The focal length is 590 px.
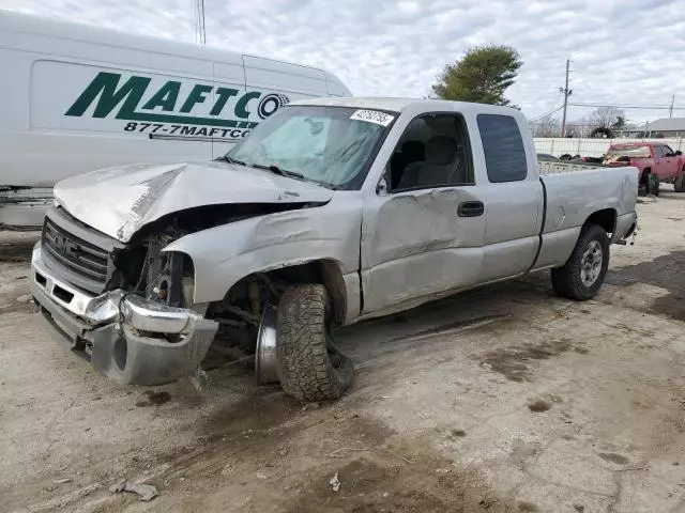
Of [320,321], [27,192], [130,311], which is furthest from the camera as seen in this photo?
[27,192]

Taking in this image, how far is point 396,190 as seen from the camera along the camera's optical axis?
3.93 m

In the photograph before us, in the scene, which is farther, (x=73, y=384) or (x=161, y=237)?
(x=73, y=384)

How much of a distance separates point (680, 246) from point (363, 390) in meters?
8.33

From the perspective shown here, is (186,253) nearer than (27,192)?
Yes

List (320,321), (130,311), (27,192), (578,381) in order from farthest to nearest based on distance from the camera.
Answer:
(27,192), (578,381), (320,321), (130,311)

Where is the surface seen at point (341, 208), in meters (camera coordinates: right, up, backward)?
(0.00, 0.29, -3.56)

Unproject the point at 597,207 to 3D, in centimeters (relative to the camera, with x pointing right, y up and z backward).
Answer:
(258, 49, -593)

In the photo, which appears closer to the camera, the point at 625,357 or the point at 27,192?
the point at 625,357

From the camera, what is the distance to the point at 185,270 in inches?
118

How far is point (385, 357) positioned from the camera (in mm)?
4395

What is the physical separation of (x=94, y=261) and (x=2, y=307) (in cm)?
256

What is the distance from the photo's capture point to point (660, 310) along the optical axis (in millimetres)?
6059

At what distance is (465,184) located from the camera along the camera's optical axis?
14.7ft

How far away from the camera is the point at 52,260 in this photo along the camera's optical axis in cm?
354

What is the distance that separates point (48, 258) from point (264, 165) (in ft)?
4.99

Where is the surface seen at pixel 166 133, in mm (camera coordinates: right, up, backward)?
(-2266, 1591, -7543)

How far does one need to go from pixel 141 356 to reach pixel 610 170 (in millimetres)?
5256

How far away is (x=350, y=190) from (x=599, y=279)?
3.86 metres

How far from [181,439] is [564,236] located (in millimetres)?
4009

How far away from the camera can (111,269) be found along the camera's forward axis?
119 inches

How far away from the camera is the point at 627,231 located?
6.49 metres

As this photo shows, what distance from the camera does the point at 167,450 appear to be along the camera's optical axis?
10.0 ft
